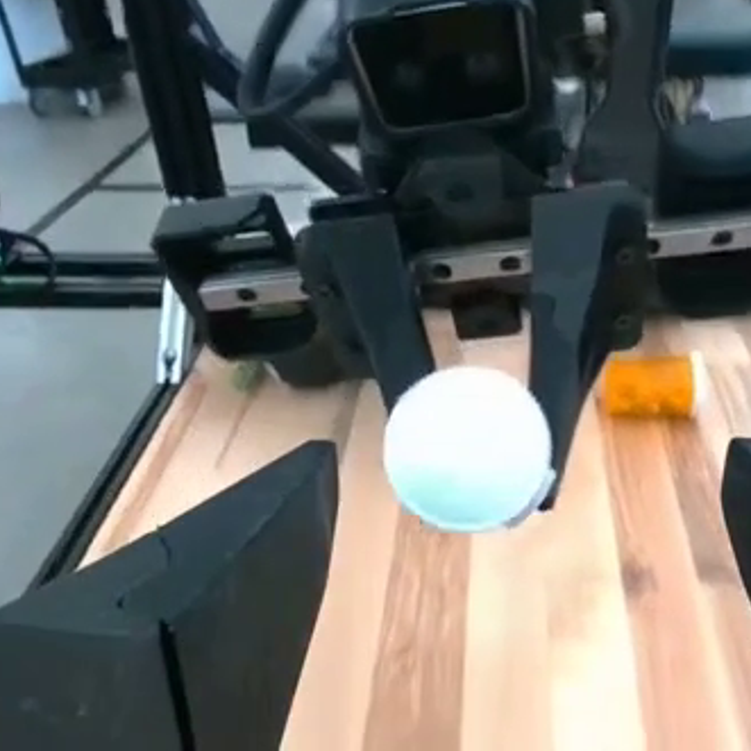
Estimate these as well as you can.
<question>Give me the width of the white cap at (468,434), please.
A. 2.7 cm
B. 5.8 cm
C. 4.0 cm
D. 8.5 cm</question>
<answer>A</answer>
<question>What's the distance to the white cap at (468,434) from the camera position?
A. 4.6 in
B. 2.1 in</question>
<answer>A</answer>
